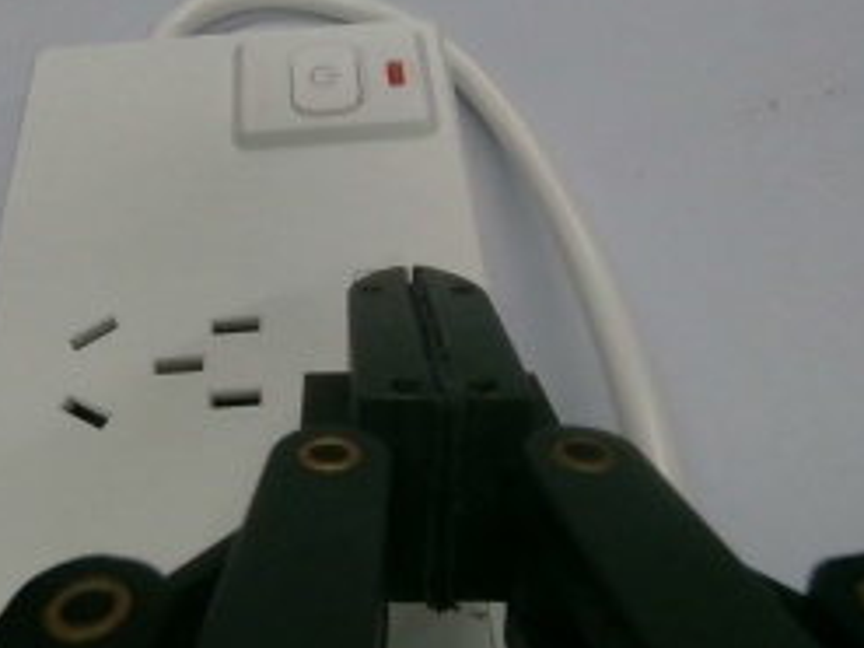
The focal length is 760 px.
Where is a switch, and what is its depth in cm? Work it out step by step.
Position in the image: (327, 64)
Opposite edges: (292, 80), (358, 80)
Size in the image = 358 - 292 = 66 px
True size: about 1.3 cm
Depth = focal length * true size / size in the image = 760 * 1.3 / 66 = 15.0 cm
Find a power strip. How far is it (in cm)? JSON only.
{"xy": [239, 162], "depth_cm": 14.1}
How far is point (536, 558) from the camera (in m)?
0.070
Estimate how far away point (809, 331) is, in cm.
14.7
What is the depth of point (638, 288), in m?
0.153
